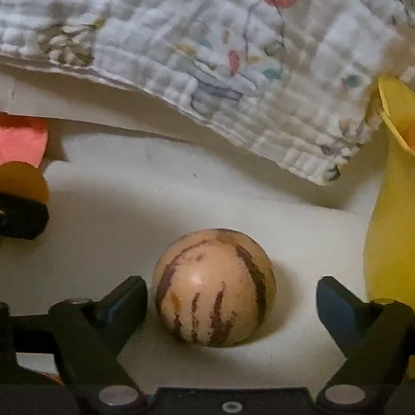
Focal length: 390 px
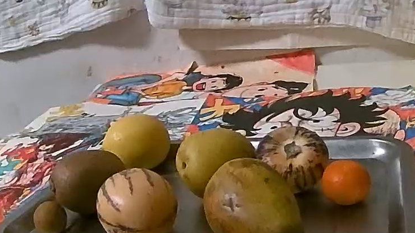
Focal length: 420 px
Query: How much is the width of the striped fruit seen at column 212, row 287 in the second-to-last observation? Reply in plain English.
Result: Somewhere near 5.0 cm.
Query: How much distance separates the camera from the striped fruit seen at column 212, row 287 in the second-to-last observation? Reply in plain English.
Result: I'd say 13.6 cm.
